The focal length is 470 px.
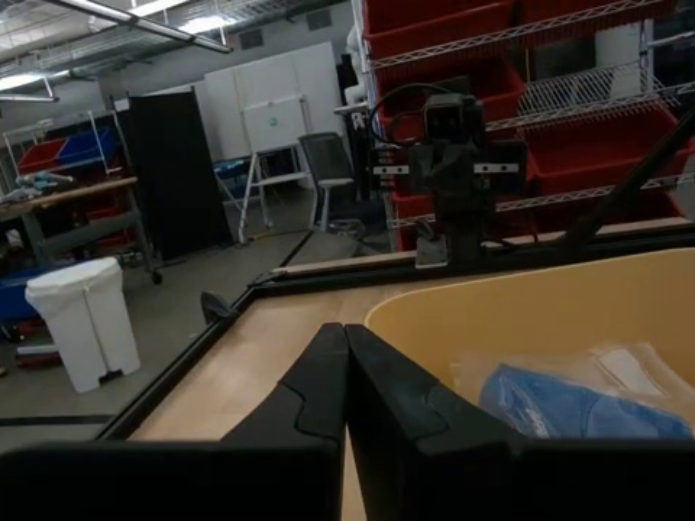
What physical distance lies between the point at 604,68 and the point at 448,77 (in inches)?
26.66

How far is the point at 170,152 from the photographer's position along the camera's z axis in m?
4.418

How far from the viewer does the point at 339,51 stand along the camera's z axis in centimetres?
497.9

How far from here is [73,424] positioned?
1994 millimetres

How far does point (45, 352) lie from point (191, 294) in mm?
1074

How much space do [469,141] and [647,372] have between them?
337mm

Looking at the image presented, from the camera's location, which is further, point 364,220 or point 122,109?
point 122,109

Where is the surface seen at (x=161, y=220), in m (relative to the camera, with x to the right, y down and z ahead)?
(-1.802, -0.384, 4.386)

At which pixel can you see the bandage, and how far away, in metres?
(571, 410), 0.273 metres

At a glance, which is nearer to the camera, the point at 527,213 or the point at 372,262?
the point at 372,262

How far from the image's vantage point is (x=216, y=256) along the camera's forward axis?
14.636 feet

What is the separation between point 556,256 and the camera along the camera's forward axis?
0.720 m

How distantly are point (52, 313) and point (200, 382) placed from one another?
6.625 ft

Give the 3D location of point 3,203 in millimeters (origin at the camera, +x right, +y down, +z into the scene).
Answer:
(-2310, -385, 2934)

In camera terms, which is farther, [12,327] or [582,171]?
[12,327]

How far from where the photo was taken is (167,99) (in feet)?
14.445

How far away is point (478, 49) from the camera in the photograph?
1857mm

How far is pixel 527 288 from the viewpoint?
377 millimetres
